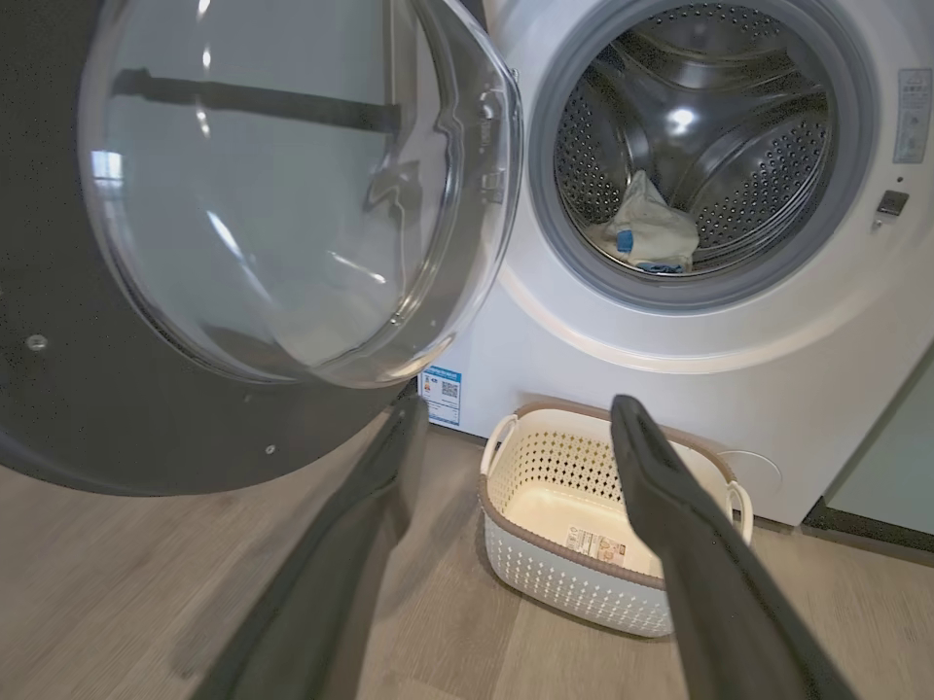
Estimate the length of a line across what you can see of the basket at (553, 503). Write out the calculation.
Real size ≈ 27.1 cm
Edge pixels: (520, 410), (596, 622)
Apparent size = √((596 − 520)² + (622 − 410)²) = 225 px
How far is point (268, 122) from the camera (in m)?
0.279
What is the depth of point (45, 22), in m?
0.169
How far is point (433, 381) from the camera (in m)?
0.748
